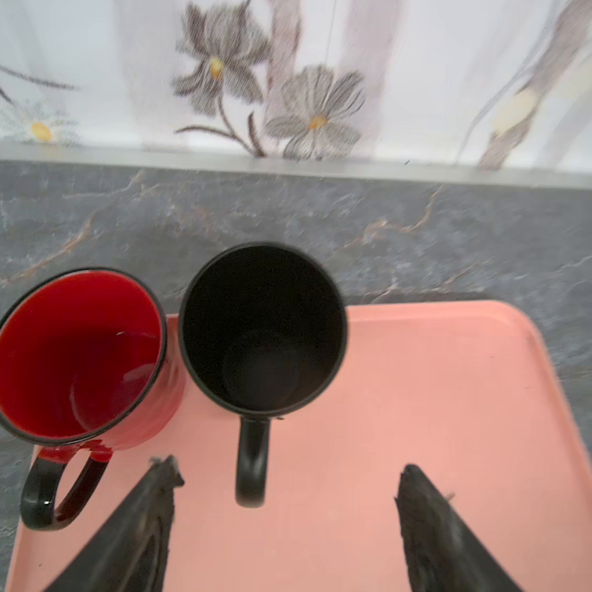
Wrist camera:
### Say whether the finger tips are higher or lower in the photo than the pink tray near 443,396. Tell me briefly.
The finger tips are lower in the photo.

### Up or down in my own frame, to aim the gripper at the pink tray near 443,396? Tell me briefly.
Shift down.

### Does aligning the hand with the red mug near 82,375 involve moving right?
no

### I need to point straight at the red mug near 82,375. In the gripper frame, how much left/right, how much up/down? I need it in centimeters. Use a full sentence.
It's 14.3 centimeters to the left and 8.3 centimeters down in the gripper's frame.

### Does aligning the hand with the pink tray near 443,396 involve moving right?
yes

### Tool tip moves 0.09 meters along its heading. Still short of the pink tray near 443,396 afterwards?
yes

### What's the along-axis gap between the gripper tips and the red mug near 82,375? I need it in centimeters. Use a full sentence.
In the gripper's forward direction, the gap from the tips to the red mug near 82,375 measures 13.7 centimeters.

